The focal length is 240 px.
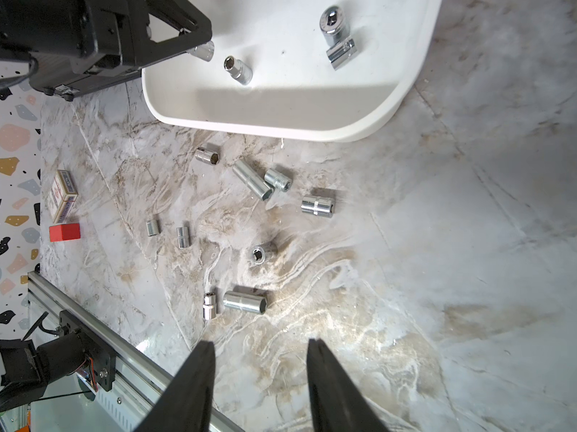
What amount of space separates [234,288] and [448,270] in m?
0.200

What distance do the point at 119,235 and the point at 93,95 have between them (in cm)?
23.6

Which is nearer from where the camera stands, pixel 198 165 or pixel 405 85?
pixel 405 85

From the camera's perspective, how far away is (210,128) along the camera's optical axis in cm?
19.1

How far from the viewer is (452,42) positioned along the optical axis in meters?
0.183

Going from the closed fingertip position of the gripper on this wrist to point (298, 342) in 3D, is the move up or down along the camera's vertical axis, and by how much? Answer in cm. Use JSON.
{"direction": "down", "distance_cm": 6.7}

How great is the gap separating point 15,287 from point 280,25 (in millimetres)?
817

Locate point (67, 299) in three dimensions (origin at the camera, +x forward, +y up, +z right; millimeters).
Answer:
(463, -164, -466)

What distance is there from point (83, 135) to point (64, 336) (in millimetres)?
345

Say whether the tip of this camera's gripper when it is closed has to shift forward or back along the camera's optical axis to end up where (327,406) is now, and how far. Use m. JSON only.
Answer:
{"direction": "back", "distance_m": 0.023}

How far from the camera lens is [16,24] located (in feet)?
0.384

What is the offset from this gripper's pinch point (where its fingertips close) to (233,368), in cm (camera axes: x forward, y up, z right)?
(18.3, -11.6, -5.5)

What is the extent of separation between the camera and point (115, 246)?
375 mm

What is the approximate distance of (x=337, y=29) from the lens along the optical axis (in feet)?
0.635

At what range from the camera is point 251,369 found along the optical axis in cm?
26.8

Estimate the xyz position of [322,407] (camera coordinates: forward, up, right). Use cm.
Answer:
(7.6, -5.5, 1.0)

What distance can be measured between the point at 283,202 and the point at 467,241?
145 millimetres

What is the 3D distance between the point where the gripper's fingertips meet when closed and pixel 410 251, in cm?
14.9

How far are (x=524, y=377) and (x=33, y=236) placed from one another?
889 mm

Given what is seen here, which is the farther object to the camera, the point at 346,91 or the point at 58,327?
the point at 58,327

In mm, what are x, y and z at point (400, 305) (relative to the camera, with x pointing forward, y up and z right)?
(204, -66, 87)

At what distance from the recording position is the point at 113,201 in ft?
1.217

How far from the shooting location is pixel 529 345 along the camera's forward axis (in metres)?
0.174

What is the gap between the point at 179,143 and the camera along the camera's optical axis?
0.988 feet

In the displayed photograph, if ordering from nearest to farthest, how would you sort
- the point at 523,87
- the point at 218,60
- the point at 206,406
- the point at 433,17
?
the point at 206,406, the point at 433,17, the point at 523,87, the point at 218,60

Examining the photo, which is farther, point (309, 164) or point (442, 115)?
point (309, 164)

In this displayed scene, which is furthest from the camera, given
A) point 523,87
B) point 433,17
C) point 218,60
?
point 218,60
